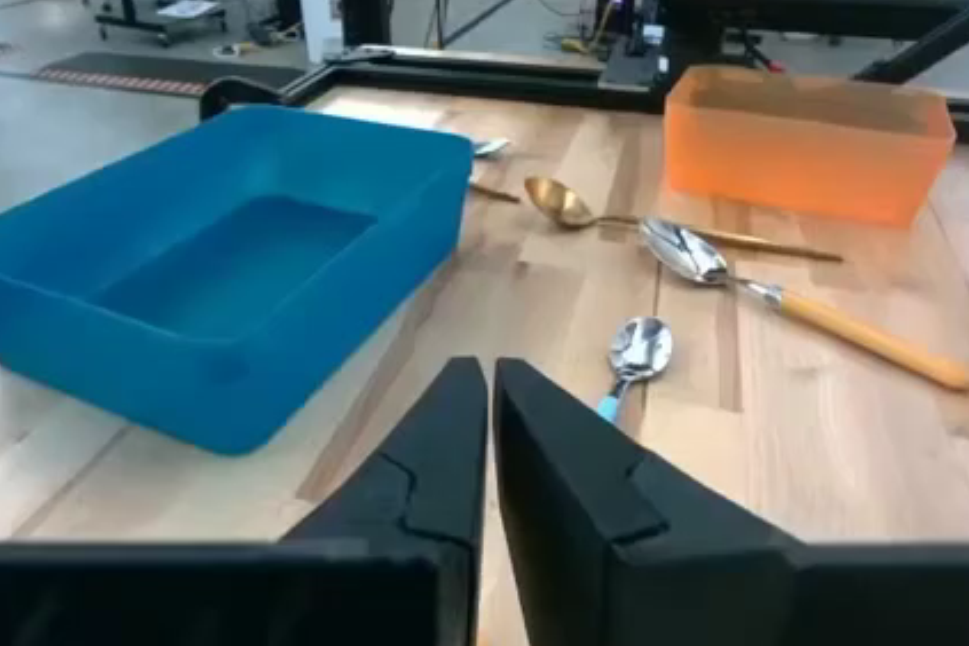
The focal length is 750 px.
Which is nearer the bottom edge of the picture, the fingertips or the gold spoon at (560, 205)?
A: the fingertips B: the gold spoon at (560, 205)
A
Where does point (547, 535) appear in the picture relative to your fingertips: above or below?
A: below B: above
A
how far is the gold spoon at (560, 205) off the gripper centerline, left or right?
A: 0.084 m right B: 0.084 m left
A
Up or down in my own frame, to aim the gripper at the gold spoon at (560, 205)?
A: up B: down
B
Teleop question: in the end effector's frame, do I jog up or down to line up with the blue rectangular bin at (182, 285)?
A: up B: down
B
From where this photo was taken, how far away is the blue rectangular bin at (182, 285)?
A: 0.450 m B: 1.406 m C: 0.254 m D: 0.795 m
A
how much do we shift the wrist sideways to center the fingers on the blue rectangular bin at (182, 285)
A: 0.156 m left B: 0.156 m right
A
